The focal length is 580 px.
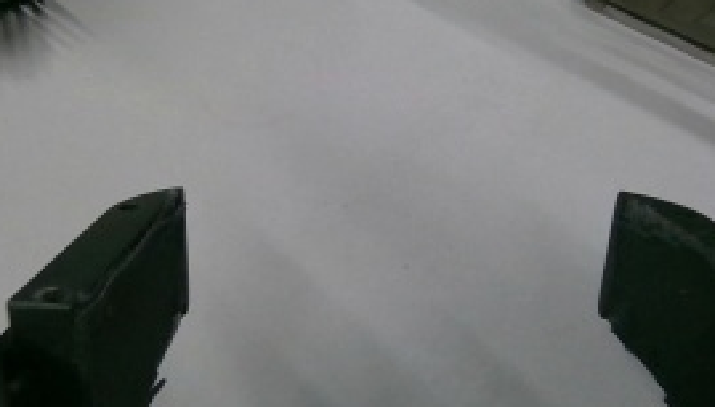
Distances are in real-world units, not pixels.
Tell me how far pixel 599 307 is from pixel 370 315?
4.8 centimetres

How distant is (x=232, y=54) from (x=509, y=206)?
104mm

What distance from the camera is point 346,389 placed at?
12.3 cm

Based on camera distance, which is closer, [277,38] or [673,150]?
[673,150]

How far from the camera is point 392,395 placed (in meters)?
0.121

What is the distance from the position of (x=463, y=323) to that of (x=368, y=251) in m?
0.028

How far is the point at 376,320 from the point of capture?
131 millimetres

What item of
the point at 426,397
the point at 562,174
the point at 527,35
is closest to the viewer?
the point at 426,397

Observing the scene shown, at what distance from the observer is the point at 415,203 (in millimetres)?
149

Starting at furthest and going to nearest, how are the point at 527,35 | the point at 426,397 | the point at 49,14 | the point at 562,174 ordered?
the point at 49,14
the point at 527,35
the point at 562,174
the point at 426,397

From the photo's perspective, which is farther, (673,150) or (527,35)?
(527,35)

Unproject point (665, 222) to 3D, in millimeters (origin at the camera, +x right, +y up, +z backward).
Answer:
(42, -3, -81)

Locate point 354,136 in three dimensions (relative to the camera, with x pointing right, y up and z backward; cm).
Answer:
(-0.1, 1.9, -16.4)

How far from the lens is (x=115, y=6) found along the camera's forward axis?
0.211 meters

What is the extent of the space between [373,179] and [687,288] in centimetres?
8.9

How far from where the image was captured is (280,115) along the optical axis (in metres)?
0.171

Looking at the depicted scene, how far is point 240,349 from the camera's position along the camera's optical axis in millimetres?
129

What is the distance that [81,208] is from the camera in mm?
155

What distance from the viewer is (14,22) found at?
209mm

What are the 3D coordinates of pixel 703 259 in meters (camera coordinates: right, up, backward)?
(0.043, -0.007, -0.074)

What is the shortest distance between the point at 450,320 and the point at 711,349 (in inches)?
2.46

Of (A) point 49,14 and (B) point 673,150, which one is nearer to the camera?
(B) point 673,150
